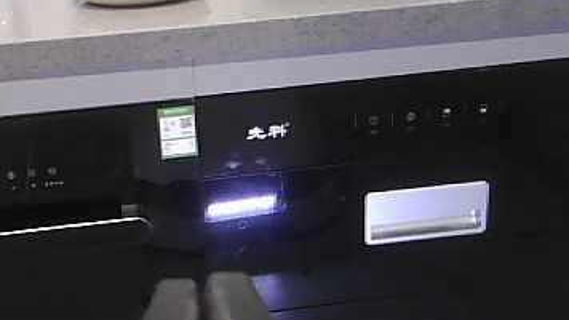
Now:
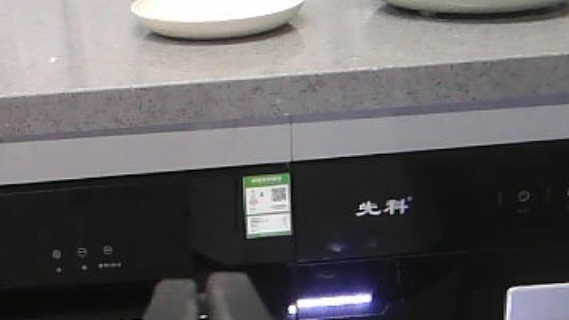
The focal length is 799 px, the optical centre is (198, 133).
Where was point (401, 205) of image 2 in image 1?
[281, 130]
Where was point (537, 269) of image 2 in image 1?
[389, 178]
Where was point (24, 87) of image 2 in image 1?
out of view
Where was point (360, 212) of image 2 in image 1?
[249, 136]
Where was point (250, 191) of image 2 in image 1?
[163, 120]
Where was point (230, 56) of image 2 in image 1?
[146, 16]
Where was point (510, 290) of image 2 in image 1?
[367, 196]
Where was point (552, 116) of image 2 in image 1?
[390, 56]
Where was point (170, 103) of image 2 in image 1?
[97, 50]
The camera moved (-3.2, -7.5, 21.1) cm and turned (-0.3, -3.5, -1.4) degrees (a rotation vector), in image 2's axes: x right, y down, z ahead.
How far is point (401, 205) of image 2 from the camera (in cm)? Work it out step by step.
Same point in image 1: (281, 130)
Lens distortion: small
Corrected for the turn = (281, 130) rotated by (0.3, 3.5, 1.4) degrees = (331, 128)
Shift in y = 128 - 205 = -77 px
Pixels from centre = 128 - 133 = -5 px
Depth = (focal length * move down - pixels from centre * move ahead) / shift = (799 * (-7.5) - (-5) * 21.1) / (-77) = (-5992.5 - (-105.5)) / (-77) = -5887 / (-77) = 76.5 cm
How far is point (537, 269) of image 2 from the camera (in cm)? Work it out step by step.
Same point in image 1: (389, 178)
Lens distortion: small
Corrected for the turn = (389, 178) rotated by (0.3, 3.5, 1.4) degrees = (440, 180)
Shift in x = 440 - 537 = -97 px
Pixels from centre = 440 - 198 = 242 px
Depth = (focal length * move right - pixels from centre * move ahead) / shift = (799 * (-3.2) - 242 * 21.1) / (-97) = (-2556.8 - 5106.2) / (-97) = -7663 / (-97) = 79.0 cm
